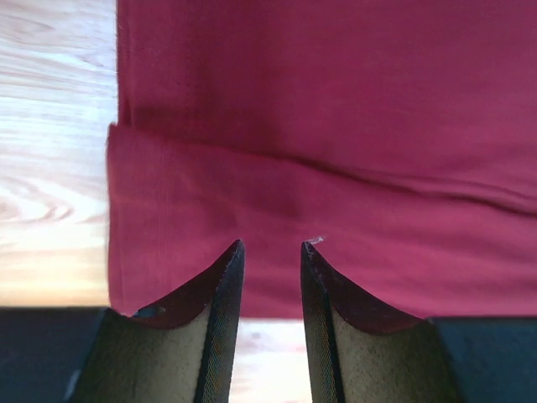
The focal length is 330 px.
**You're trying to reach the maroon cloth seen at x=370, y=126. Move left or right?**
In the photo, the maroon cloth seen at x=370, y=126 is found to the right of the gripper.

**Camera-to-maroon cloth seen at x=370, y=126 range?**
Looking through the camera, the maroon cloth seen at x=370, y=126 is about 5.2 in away.

